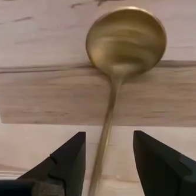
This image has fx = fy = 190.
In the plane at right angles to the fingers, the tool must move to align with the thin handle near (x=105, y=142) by 0.2 centimeters to the left and 1.5 centimeters down.
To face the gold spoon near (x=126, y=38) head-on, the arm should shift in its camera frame up.
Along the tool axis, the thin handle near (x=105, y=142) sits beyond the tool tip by 2.3 centimeters.
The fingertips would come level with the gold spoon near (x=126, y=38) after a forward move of 1.0 centimeters.
